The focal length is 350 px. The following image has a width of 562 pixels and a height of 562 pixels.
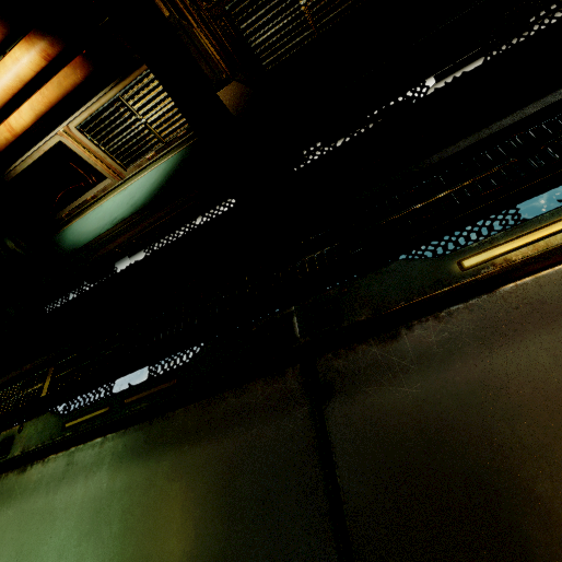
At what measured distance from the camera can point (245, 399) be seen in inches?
97.8

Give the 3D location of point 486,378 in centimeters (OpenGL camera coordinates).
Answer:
(103, -49, -181)

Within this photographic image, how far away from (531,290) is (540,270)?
0.13 m

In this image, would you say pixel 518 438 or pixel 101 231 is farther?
pixel 101 231

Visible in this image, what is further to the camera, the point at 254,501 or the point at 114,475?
the point at 114,475

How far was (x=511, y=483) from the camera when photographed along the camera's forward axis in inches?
62.6

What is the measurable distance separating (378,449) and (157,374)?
2.03 m

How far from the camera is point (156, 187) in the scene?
3839 mm

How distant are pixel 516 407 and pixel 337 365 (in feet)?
3.07

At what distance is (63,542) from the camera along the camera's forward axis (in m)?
2.71

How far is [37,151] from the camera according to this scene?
12.9 feet

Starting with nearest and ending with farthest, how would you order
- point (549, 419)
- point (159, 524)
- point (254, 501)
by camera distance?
point (549, 419) → point (254, 501) → point (159, 524)

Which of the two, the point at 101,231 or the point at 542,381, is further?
the point at 101,231

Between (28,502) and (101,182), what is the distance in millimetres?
3508

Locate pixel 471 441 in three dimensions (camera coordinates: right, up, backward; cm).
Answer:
(91, -76, -173)

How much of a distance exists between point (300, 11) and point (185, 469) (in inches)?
162

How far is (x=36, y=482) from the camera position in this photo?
10.5 ft

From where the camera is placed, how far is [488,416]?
1.74 meters

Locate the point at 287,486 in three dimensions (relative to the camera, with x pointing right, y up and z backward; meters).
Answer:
(0.03, -1.16, -2.07)

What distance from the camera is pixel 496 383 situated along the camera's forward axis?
1781 mm

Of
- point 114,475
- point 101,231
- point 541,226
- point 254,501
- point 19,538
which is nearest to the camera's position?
point 541,226

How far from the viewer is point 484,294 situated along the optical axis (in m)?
2.00

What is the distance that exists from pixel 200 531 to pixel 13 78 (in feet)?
14.2
